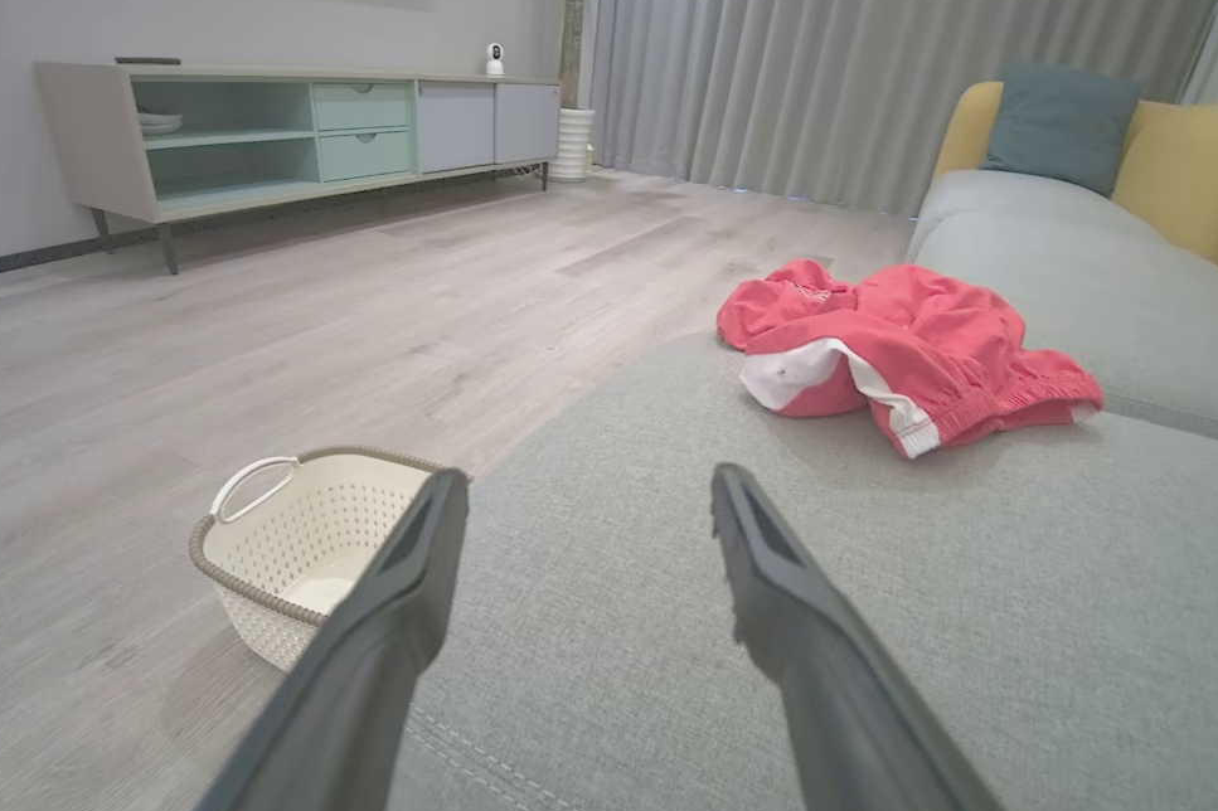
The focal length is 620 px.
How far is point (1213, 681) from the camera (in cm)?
23.6
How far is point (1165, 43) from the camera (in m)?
2.65
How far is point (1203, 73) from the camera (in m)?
2.46
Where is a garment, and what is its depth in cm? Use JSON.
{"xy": [912, 348], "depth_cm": 33.9}
